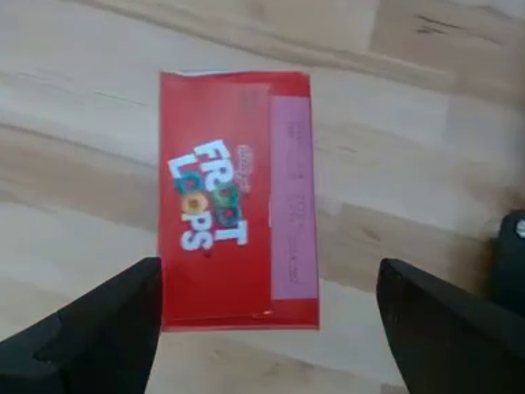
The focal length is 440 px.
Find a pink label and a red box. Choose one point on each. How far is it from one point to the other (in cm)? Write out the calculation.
Pink label: at (291, 194), depth ≈ 11.6 cm
Red box: at (237, 192), depth ≈ 11.6 cm
Gap across the image ≈ 1.4 cm
Depth gap = 11.6 - 11.6 = 0.0 cm
Straight-line distance = sqrt(gap across the image^2 + depth gap^2) = sqrt(1.4^2 + 0.0^2) = 1.4 cm
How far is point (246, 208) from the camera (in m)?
0.115
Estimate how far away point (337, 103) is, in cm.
21.3
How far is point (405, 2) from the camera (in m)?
0.218
